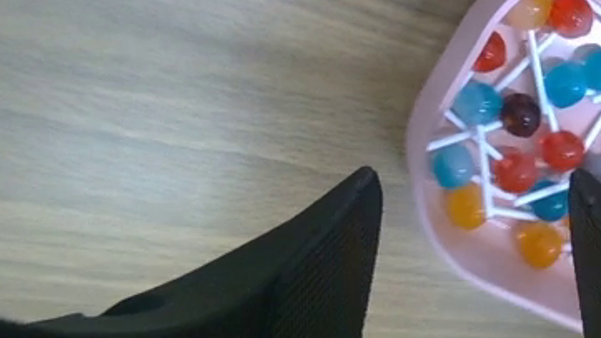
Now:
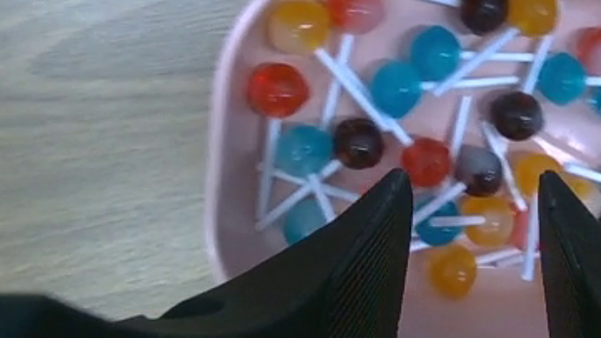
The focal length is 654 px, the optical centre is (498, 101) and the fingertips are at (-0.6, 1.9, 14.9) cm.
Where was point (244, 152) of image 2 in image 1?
[438, 87]
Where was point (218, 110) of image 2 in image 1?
[447, 51]
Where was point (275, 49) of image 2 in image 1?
[504, 18]
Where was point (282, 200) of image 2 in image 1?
[443, 137]
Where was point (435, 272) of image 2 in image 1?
[528, 242]
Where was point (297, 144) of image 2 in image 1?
[479, 96]
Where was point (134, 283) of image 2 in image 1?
[292, 158]
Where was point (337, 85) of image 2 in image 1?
[525, 65]
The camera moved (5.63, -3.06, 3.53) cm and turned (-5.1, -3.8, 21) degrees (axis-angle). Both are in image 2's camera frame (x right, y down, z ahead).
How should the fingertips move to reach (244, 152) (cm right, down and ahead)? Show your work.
In image 1: (438, 87)
Lens distortion: small
Corrected for the turn = (438, 87) rotated by (5.1, 3.8, -21) degrees = (469, 45)
Parallax in x = 469 − 244 = 225 px
Pixels from centre = 469 − 498 = -29 px
Depth = (focal length × move right − pixels from centre × move ahead) / parallax = (654 × 5.63 − (-29) × 3.53) / 225 = (3682.02 − (-102.37)) / 225 = 3784.39 / 225 = 16.8 cm
Right of the camera = (x − centre x) × depth / focal length = (244 − 498) × 16.8 / 654 = -6.5 cm
Down from the camera = (y − centre y) × depth / focal length = (152 − 101) × 16.8 / 654 = 1.3 cm
Offset = (right, down, depth) − fingertips = (-6.5, 1.3, 16.8) − (-0.6, 1.9, 14.9) = (-5.9, -0.6, 1.9) cm
Would closing now pinch that exact spot? no
